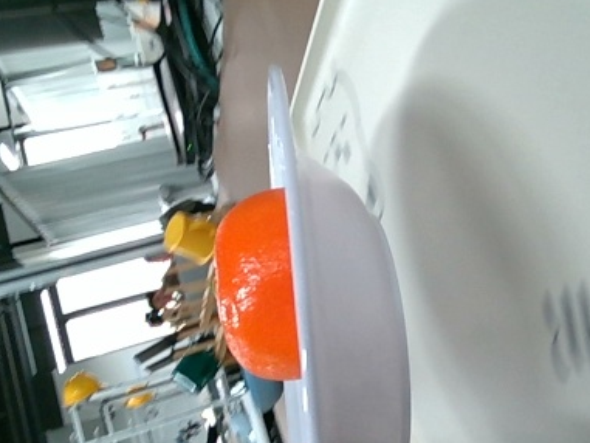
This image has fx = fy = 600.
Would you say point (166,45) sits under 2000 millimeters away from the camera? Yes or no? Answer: Yes
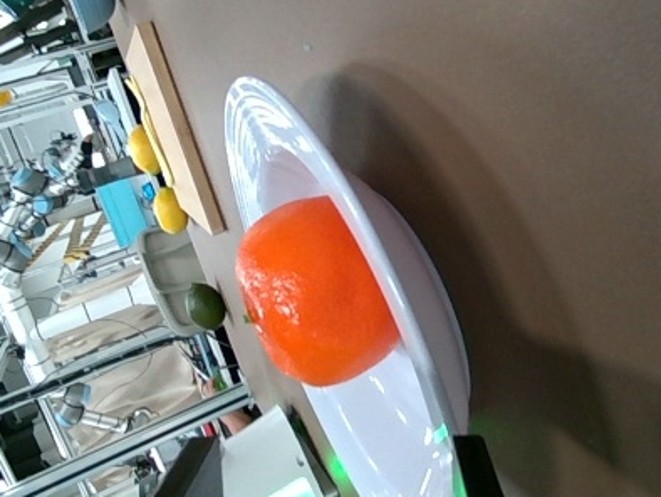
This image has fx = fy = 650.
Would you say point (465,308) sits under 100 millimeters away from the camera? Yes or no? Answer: No
